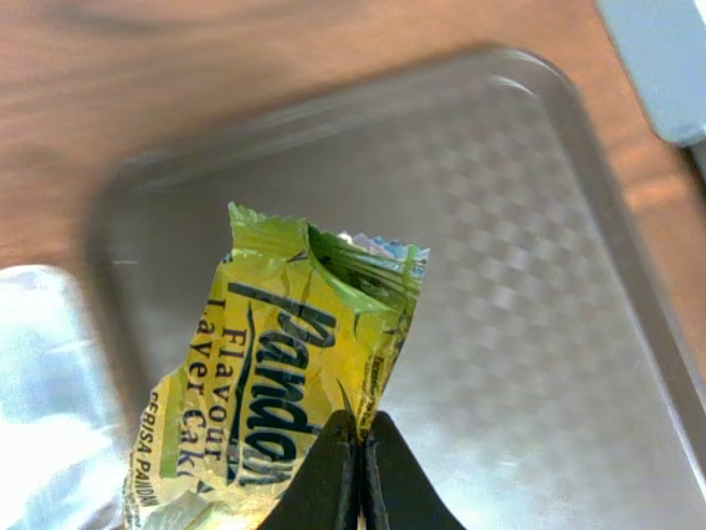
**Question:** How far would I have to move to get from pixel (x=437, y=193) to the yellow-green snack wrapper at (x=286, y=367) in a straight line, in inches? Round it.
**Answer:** 8 inches

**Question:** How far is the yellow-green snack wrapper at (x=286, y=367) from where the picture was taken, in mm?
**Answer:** 103 millimeters

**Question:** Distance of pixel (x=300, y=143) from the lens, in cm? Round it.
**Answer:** 27 centimeters

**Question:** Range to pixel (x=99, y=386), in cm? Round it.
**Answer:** 24 centimeters

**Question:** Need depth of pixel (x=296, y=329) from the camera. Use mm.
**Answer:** 105 millimeters

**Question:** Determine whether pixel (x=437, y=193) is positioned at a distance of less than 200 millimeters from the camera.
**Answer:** no

